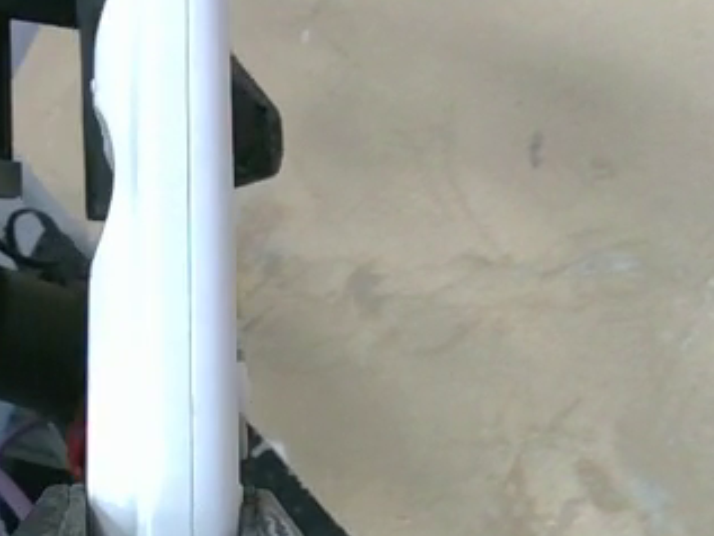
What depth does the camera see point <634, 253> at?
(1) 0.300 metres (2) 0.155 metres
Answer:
1
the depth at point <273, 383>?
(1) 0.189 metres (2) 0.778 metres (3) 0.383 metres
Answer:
3
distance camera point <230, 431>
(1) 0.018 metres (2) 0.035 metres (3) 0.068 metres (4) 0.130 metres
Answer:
4
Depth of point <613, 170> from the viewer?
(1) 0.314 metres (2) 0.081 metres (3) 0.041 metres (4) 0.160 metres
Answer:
1
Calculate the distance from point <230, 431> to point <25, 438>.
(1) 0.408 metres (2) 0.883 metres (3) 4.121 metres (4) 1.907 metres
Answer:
1
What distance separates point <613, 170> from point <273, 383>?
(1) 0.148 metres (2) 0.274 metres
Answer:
1
